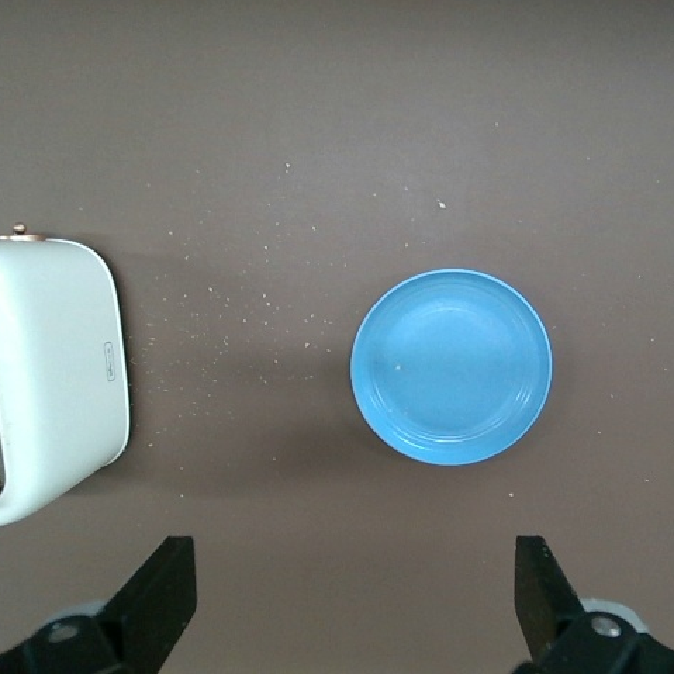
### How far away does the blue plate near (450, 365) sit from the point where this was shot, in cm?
55.5 cm.

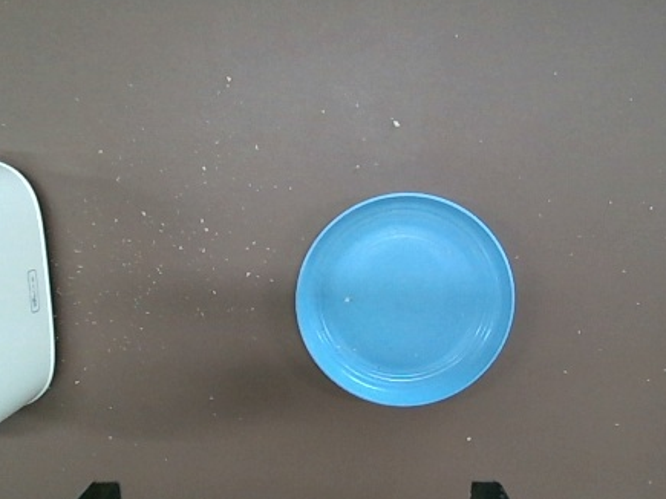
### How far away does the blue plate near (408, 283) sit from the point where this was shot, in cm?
55.3 cm.

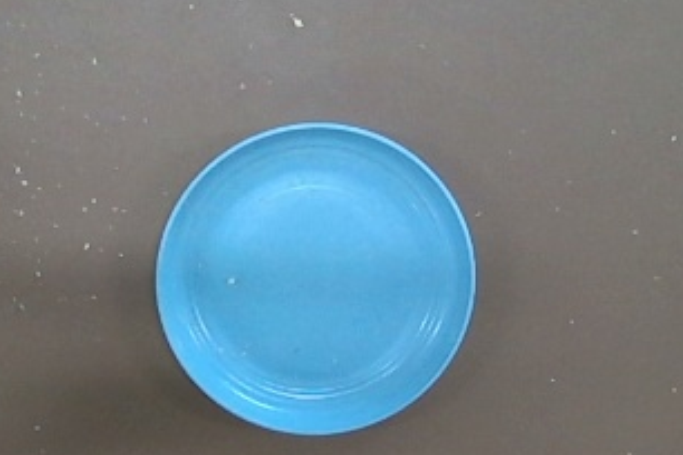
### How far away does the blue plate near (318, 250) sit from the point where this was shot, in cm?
55.2 cm.

